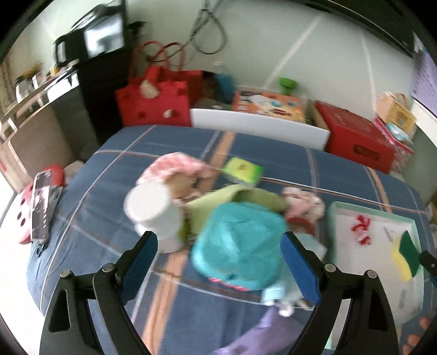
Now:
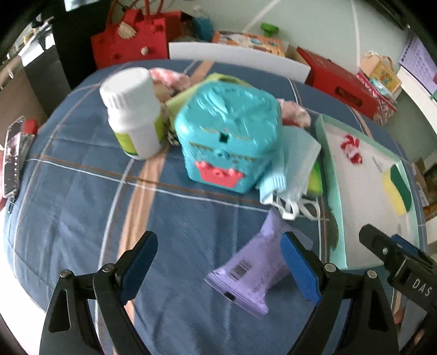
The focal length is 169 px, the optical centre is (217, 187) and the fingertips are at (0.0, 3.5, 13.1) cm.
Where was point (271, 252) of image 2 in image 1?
[264, 341]
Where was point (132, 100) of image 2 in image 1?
[156, 222]
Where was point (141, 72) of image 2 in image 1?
[162, 195]
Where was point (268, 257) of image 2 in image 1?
[261, 344]
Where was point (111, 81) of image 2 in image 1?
[136, 200]
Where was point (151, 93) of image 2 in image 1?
[173, 212]
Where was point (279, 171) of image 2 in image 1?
[280, 284]
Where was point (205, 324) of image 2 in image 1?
out of view
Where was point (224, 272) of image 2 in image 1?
[227, 350]
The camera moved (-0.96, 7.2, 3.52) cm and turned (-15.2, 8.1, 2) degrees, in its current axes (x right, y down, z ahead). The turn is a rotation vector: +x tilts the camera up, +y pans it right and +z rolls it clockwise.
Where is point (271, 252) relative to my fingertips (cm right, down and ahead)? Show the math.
Match in image 1: (264, 341)
Lens distortion: too large to triangulate
Depth by eye ≈ 12.7 cm
Right of the camera ≈ 4.4 cm
Down from the camera ≈ 5.3 cm
Offset = (right, down, depth) − fingertips = (4.4, 5.3, 12.7) − (0.0, 3.5, 13.1) = (4.4, 1.8, -0.4) cm
Is that point where the fingertips would close? maybe
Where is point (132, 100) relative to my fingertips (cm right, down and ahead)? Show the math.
Match in image 1: (156, 222)
Lens distortion: too large to triangulate
Depth by eye ≈ 11.6 cm
Right of the camera ≈ -7.3 cm
Down from the camera ≈ -7.5 cm
Offset = (right, down, depth) − fingertips = (-7.3, -7.5, 11.6) − (0.0, 3.5, 13.1) = (-7.3, -11.0, -1.5) cm
Is that point where the fingertips would close? no
